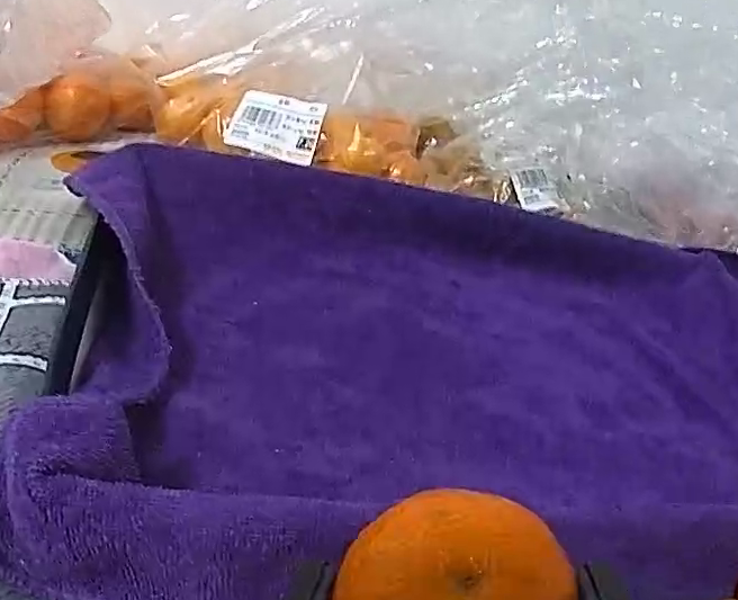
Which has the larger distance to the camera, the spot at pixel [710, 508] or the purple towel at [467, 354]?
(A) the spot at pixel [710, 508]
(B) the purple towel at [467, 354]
B
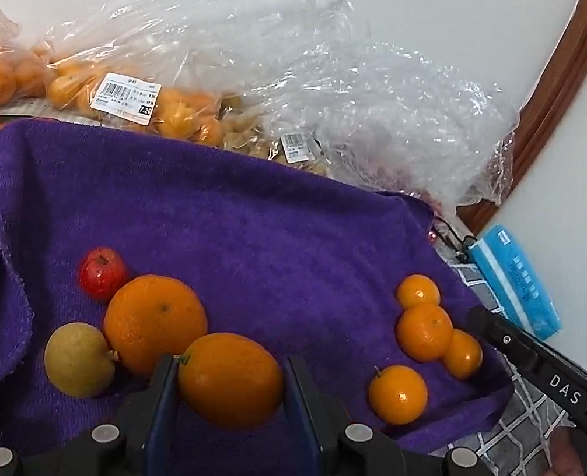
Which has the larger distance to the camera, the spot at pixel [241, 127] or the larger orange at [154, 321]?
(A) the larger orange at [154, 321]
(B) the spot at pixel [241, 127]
B
